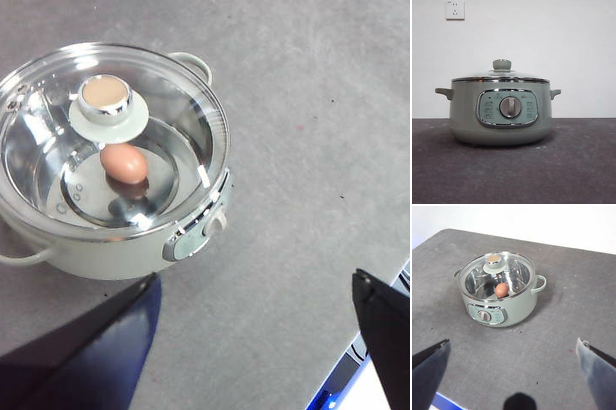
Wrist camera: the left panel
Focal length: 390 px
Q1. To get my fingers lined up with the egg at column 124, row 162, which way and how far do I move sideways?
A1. Close to 14.9 cm to the left.

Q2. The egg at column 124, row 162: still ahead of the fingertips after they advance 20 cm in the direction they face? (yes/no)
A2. yes

